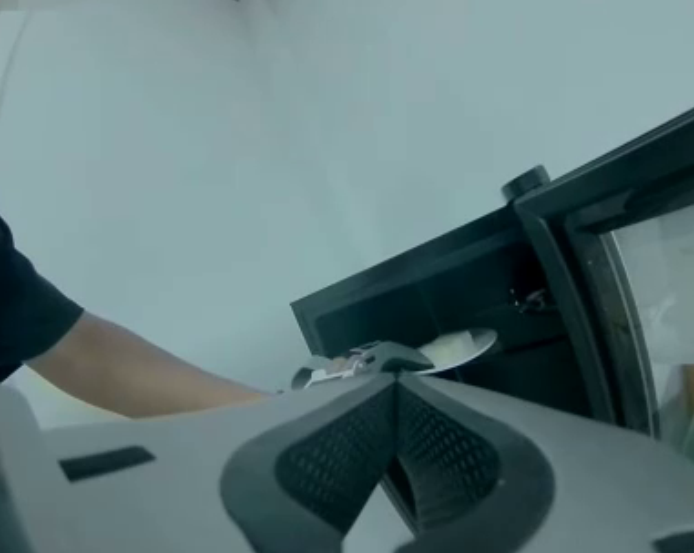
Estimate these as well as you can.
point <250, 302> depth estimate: 74 cm
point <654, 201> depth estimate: 8 cm
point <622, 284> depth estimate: 12 cm
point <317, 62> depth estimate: 87 cm
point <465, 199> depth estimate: 68 cm
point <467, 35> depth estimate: 55 cm
